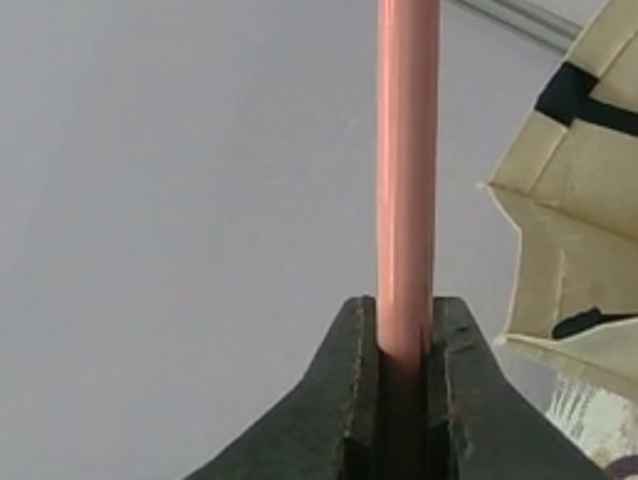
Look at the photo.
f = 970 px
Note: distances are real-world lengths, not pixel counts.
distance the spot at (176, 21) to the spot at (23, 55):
14.9 centimetres
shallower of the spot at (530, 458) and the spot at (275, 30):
The spot at (530, 458)
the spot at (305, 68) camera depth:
100.2 centimetres
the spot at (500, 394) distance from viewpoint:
10.0 centimetres
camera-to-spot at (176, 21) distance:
97.4 centimetres
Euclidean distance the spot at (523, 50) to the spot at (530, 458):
104.3 centimetres
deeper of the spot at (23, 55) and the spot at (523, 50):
The spot at (523, 50)
